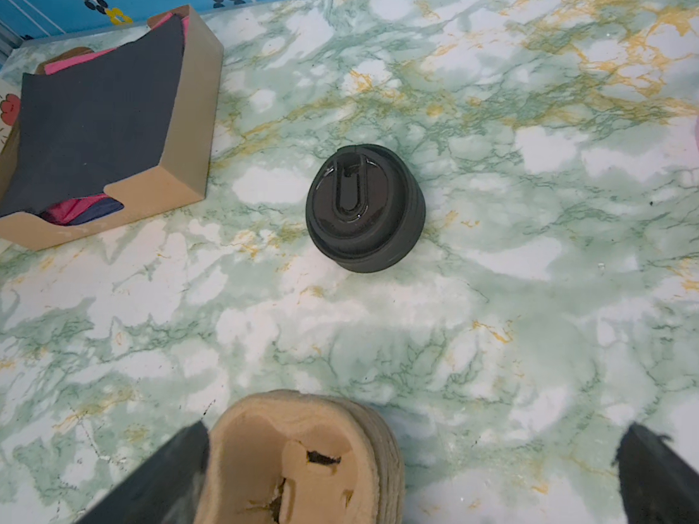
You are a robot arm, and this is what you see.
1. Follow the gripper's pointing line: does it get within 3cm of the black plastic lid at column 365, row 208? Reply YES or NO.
NO
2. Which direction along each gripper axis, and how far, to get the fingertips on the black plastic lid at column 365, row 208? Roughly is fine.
Left: 0.03m; down: 0.05m; forward: 0.21m
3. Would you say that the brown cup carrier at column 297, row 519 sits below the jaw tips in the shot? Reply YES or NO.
YES
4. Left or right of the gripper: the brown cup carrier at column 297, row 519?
Left
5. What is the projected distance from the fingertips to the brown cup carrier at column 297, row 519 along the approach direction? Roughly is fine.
~0.07m
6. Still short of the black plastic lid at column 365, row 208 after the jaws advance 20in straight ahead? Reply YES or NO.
NO
